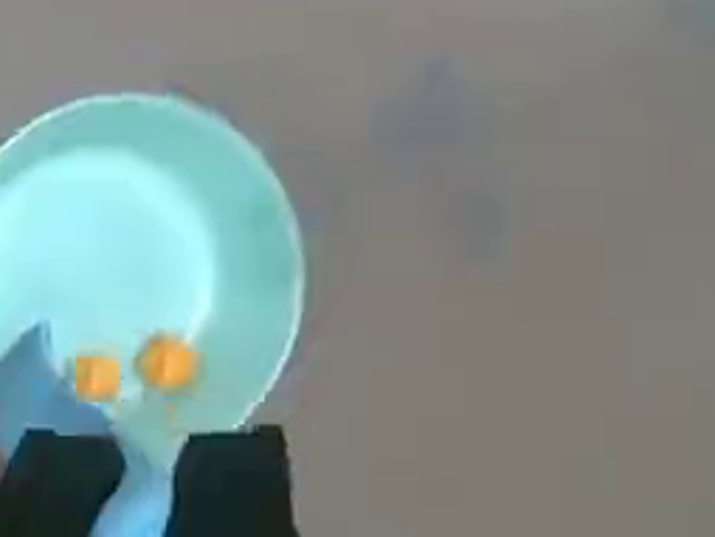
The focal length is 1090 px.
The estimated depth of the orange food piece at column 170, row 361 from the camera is 38.6 centimetres.
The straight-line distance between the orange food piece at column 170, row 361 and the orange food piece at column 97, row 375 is 2.6 centimetres.
